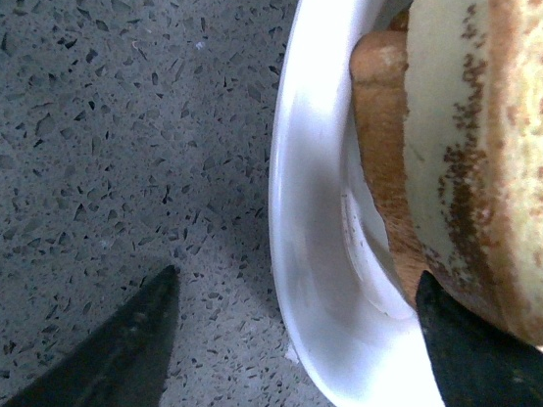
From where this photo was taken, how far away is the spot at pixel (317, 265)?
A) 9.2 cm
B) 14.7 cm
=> A
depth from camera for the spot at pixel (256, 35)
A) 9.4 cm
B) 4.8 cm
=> A
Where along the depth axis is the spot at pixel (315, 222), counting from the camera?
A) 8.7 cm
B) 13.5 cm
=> A
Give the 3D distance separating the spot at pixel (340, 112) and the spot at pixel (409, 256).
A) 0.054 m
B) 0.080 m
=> A
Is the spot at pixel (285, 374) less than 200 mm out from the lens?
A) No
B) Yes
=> B
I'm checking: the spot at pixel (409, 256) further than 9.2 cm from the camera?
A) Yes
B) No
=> A
